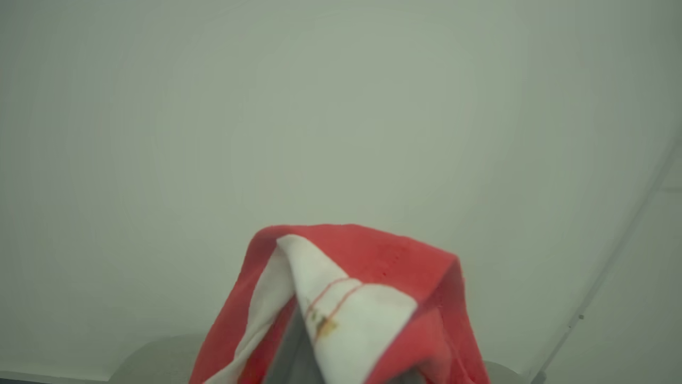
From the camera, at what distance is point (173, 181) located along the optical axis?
498 millimetres

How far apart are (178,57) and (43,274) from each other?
49.0 centimetres

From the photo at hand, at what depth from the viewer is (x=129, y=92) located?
43.4 cm

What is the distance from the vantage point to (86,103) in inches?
16.66

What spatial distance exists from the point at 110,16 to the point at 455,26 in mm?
580

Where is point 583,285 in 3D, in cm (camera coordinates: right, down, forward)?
(64.6, 19.3, 67.7)

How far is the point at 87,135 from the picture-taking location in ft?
1.44

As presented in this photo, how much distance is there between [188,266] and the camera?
561mm

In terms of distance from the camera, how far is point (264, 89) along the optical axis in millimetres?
471

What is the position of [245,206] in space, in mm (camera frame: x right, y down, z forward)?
(-193, -12, 537)

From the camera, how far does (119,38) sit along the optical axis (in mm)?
407

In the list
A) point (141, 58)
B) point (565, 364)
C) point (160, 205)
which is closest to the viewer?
point (141, 58)

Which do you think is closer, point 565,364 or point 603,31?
point 603,31

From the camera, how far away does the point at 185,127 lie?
1.545ft

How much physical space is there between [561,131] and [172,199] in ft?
2.69

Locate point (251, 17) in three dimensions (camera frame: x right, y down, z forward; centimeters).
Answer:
(-14.7, -32.6, 43.4)

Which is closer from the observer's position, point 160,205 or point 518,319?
point 160,205

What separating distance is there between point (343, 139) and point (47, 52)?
497mm

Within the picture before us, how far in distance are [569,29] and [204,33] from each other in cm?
70.1

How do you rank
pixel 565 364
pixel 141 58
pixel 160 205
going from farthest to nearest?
pixel 565 364, pixel 160 205, pixel 141 58

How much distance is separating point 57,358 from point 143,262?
12.19 inches

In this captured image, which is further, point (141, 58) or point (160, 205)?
point (160, 205)

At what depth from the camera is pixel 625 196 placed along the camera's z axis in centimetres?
63.4
